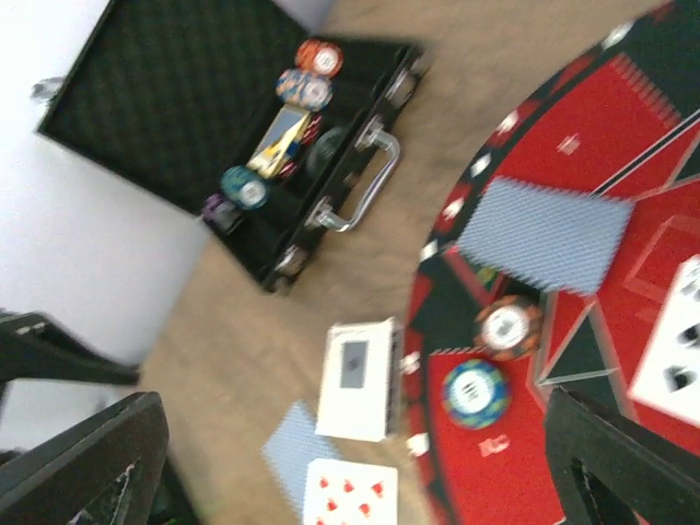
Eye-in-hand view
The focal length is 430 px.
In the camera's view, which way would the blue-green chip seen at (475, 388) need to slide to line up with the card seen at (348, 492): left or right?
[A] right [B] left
[B]
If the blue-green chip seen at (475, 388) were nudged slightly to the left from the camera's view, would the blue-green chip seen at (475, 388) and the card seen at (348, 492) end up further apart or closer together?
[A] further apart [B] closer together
[B]
